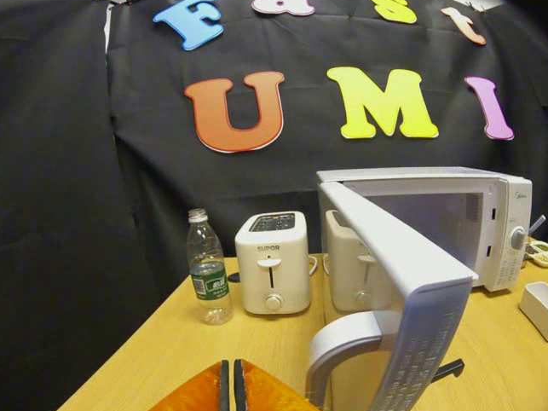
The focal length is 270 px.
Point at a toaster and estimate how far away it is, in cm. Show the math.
Position in the image: (269, 240)
Endpoints: (238, 266), (308, 260)
Size in pixels = sqrt((308 - 238)^2 + (266 - 260)^2) = 70 px
True size: about 11.4 cm
Distance from the camera = focal length * true size / size in pixels = 270 * 11.4 / 70 = 44.0 cm
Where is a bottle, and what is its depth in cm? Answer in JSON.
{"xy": [204, 249], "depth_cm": 41.3}
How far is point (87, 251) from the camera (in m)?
0.68
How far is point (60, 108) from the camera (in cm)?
55.3
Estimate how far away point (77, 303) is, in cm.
65.6
